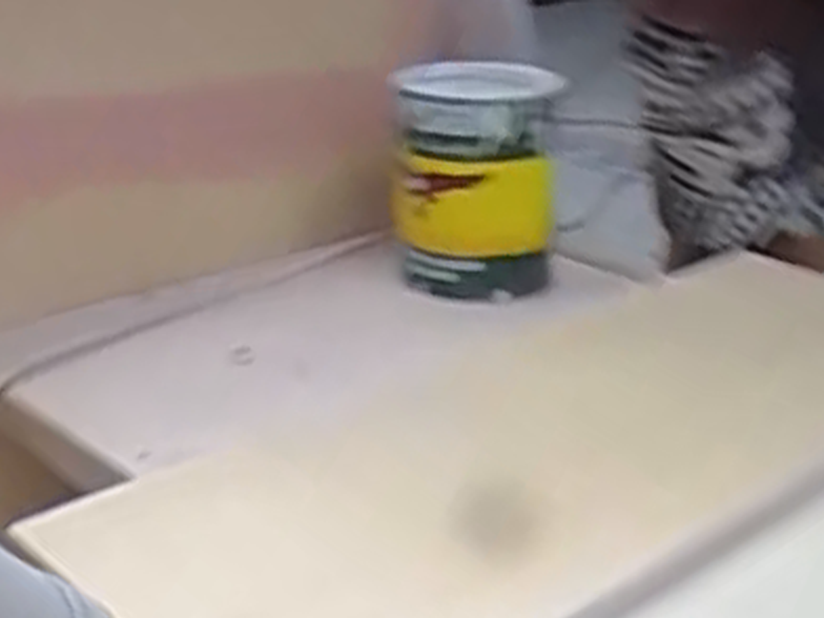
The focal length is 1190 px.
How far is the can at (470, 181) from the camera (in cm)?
115.0
